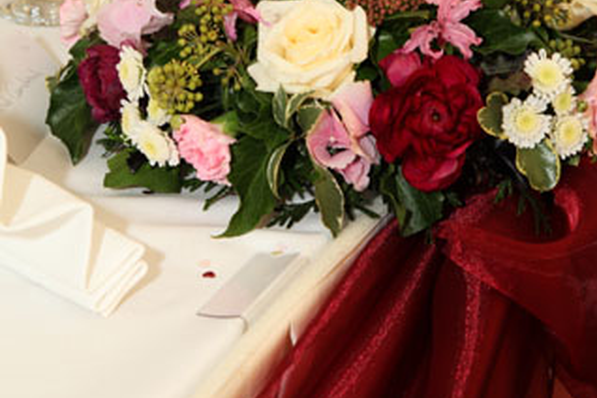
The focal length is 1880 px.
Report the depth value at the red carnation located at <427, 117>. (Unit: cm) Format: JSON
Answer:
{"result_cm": 96}
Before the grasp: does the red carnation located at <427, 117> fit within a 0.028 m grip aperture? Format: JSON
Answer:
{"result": false}
